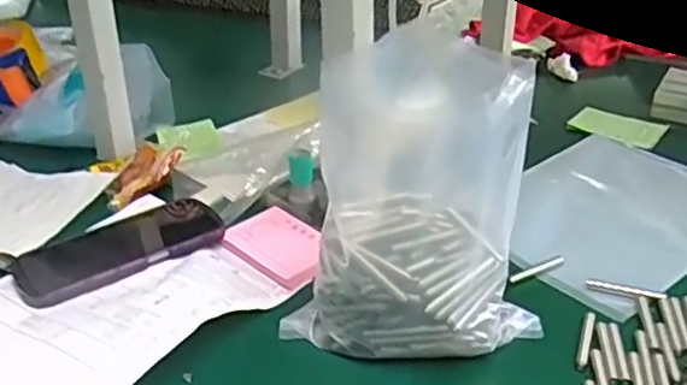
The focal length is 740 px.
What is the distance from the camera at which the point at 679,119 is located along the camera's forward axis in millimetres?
862

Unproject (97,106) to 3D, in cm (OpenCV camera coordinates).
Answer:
(-26.3, -9.2, 78.7)

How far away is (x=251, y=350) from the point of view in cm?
53.0

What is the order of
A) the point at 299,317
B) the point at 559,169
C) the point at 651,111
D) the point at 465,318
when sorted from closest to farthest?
the point at 465,318
the point at 299,317
the point at 559,169
the point at 651,111

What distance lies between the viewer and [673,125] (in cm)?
86.4

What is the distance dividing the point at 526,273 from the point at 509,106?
213 millimetres

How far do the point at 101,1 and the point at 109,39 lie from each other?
0.038 m

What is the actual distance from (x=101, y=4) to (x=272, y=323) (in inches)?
15.16

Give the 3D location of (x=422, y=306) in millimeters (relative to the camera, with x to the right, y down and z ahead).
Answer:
(52, 75, 483)

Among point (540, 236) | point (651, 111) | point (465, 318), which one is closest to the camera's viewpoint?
point (465, 318)

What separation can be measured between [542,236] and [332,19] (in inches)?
10.61

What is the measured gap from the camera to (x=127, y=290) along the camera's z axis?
1.919 ft

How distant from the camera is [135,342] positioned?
0.511 meters

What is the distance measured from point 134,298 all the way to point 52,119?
1.009 feet

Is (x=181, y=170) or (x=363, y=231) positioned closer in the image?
(x=363, y=231)

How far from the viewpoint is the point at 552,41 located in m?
1.097

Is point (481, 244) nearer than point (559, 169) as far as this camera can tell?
Yes

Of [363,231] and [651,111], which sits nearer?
[363,231]

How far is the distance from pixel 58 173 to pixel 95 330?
0.319 meters

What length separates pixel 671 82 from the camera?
890 mm

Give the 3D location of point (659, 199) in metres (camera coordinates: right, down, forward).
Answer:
(0.306, 0.006, 0.713)

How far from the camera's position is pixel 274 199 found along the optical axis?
0.710 m

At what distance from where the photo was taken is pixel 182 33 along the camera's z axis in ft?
4.347
